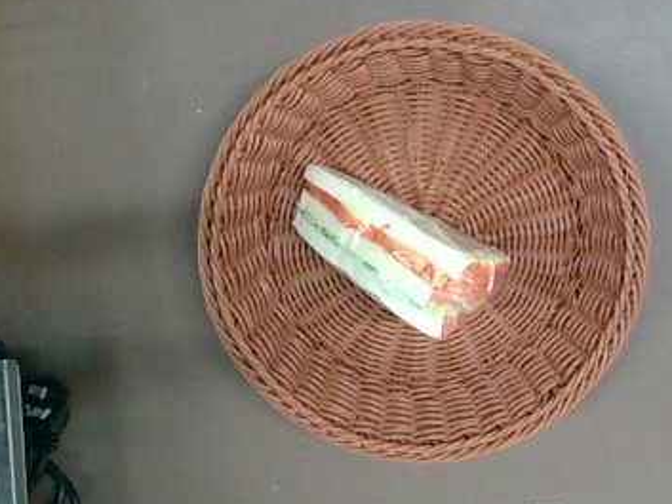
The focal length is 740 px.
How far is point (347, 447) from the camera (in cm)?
50.8
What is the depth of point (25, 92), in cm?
51.4
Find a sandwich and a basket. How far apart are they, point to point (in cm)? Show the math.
Sandwich: pixel (400, 250), depth ≈ 42.8 cm
Basket: pixel (570, 143), depth ≈ 49.5 cm
Offset in the image plane ≈ 13.1 cm
Depth offset = 49.5 - 42.8 = 6.7 cm
Total distance = sqrt(offset in the image plane^2 + depth offset^2) = sqrt(13.1^2 + 6.7^2) = 14.7 cm
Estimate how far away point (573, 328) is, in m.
0.52
